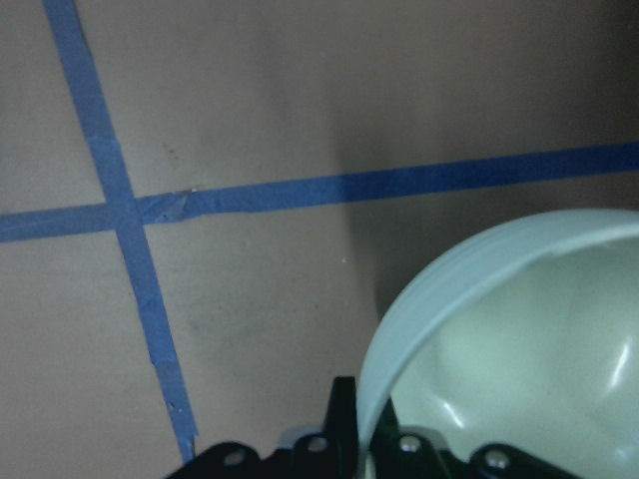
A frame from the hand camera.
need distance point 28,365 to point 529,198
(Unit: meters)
0.200

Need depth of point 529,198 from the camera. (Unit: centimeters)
15.8

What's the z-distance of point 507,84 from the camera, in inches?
5.7

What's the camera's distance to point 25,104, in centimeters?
14.5

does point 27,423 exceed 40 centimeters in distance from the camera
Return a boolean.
False

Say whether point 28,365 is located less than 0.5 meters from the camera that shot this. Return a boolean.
True

